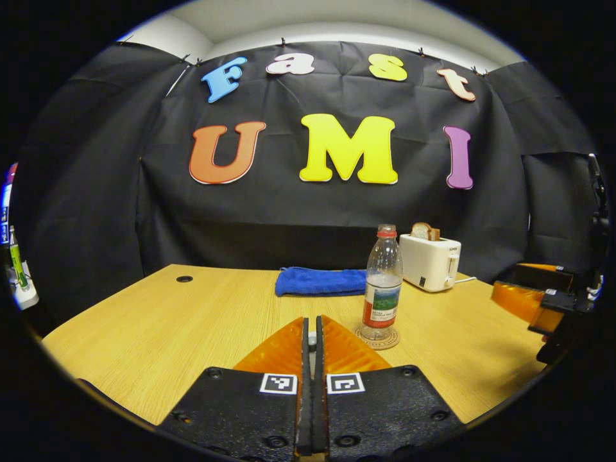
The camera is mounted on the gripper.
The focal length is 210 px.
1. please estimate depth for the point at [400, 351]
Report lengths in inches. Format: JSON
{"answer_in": 9.9}
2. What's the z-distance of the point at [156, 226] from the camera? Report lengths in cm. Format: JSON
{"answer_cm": 67.1}
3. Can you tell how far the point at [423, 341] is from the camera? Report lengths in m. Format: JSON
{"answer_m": 0.264}
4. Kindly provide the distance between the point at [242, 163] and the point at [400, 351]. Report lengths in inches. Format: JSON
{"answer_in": 29.4}
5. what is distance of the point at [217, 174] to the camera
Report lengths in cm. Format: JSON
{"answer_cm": 66.4}
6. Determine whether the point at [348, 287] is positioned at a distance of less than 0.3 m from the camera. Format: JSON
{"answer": false}
